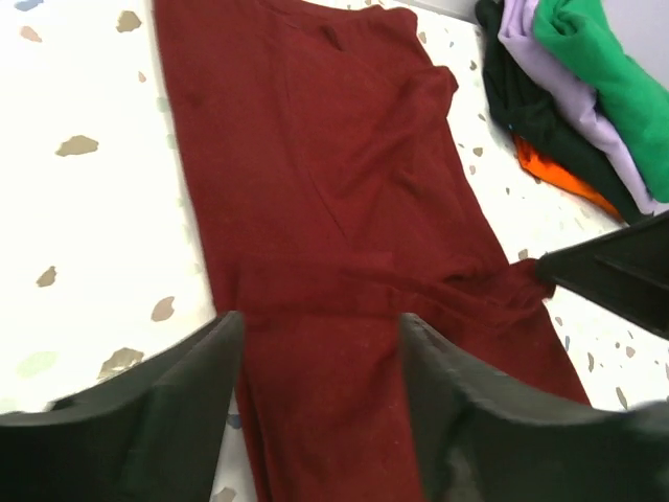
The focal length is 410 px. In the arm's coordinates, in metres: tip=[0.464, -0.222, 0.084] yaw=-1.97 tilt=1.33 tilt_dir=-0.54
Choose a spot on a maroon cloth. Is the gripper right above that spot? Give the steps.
Maroon cloth: pixel (342, 222)
Spot straight below the gripper: (261, 353)
Error right in the image ≈ 0.045 m
Error up in the image ≈ 0.085 m
Image right, in the arm's axes = (cos(yaw), sin(yaw)) = (cos(-1.97), sin(-1.97)) = (-0.389, -0.921)
Image up, in the arm's axes = (-sin(yaw), cos(yaw)) = (0.921, -0.389)
Move = error right × image right + error up × image up = 0.045 × (-0.389, -0.921) + 0.085 × (0.921, -0.389) = (0.061, -0.075) m
Target = tip + move = (0.464, -0.222) + (0.061, -0.075) = (0.525, -0.297) m
Length of the move = √(0.061² + (-0.075)²) = 0.097 m
Lined up (within 0.02 m)? 0.097 ≥ 0.02, so no
